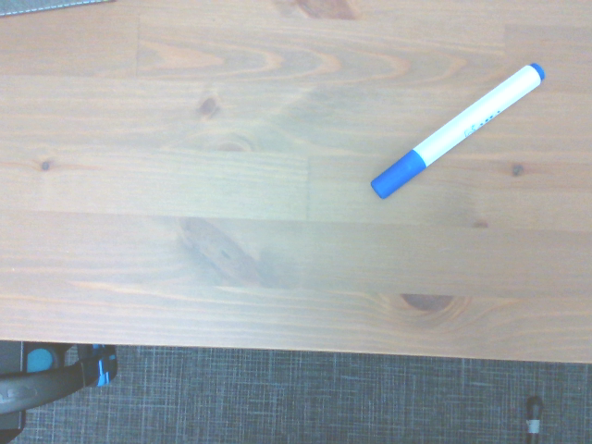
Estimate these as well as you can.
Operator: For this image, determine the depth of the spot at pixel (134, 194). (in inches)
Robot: That's 15 inches.
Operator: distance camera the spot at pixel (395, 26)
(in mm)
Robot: Close to 384 millimeters.
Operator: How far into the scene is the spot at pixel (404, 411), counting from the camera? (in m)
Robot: Maybe 1.02 meters.
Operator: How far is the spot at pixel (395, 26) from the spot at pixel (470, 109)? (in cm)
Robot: Close to 8 centimeters.
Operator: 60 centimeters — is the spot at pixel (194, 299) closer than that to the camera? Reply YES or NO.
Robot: YES
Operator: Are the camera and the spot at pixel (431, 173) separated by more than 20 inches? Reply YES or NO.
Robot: NO
